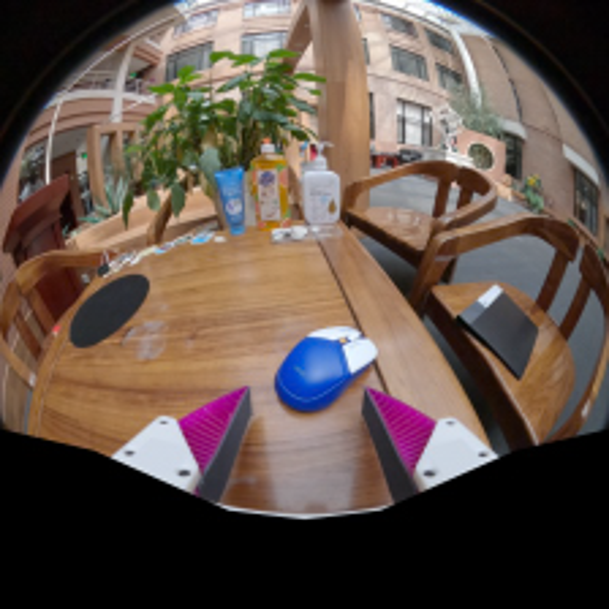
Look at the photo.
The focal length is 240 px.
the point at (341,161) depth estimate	138 centimeters
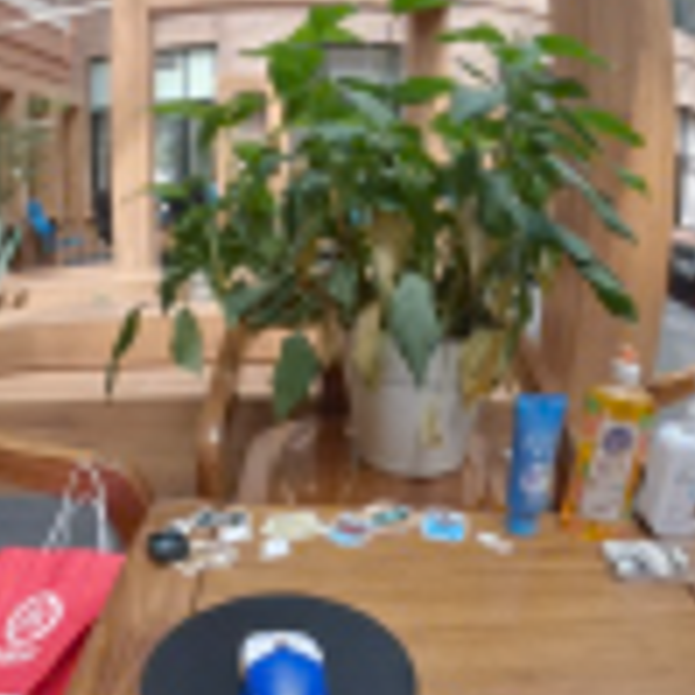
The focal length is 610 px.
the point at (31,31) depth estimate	575 centimeters
